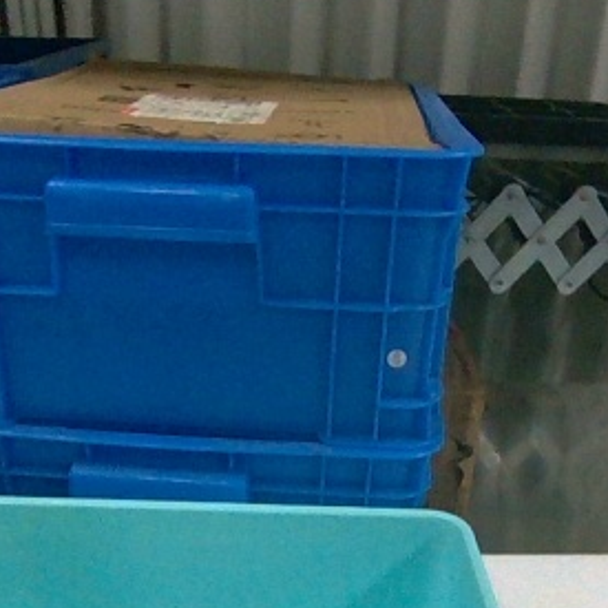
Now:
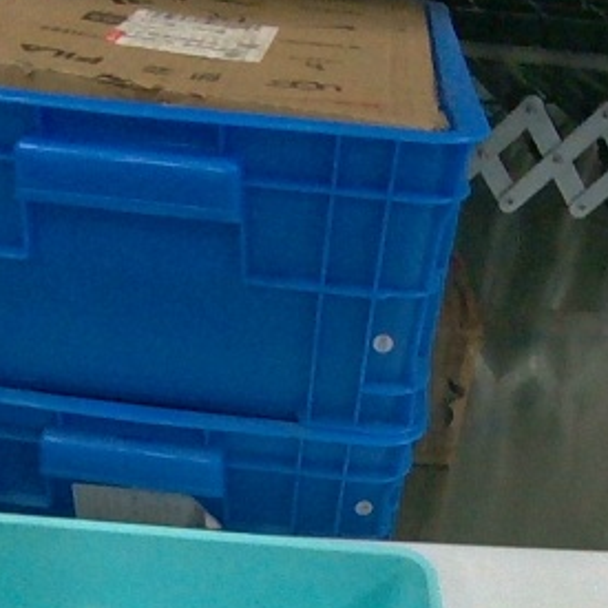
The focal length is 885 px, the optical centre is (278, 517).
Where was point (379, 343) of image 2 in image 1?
[393, 358]
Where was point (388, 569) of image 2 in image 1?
[424, 532]
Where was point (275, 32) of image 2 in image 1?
[275, 105]
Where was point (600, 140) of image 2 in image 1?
[580, 221]
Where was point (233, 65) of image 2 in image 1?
[239, 126]
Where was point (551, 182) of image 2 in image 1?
[537, 262]
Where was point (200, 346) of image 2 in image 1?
[221, 371]
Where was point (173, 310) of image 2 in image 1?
[195, 337]
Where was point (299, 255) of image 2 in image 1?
[313, 275]
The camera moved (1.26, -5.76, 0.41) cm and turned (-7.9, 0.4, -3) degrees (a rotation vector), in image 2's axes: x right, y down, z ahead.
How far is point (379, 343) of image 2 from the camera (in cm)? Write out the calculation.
Match in image 1: (393, 358)
Lens distortion: small
Without the rotation = (393, 358) rotated by (7.9, -0.4, 3) degrees = (402, 235)
Shift in y = 235 - 343 = -108 px
Pixels from centre = 235 - 517 = -282 px
Depth = (focal length * move down - pixels from centre * move ahead) / shift = (885 * (-5.76) - (-282) * 0.41) / (-108) = (-5097.6 - (-115.62)) / (-108) = -4981.98 / (-108) = 46.1 cm
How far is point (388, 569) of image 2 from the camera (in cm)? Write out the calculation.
Match in image 1: (424, 532)
Lens distortion: small
Without the rotation = (424, 532) rotated by (7.9, -0.4, 3) degrees = (421, 417)
Shift in y = 417 - 569 = -152 px
Pixels from centre = 417 - 517 = -100 px
Depth = (focal length * move down - pixels from centre * move ahead) / shift = (885 * (-5.76) - (-100) * 0.41) / (-152) = (-5097.6 - (-41)) / (-152) = -5056.6 / (-152) = 33.3 cm
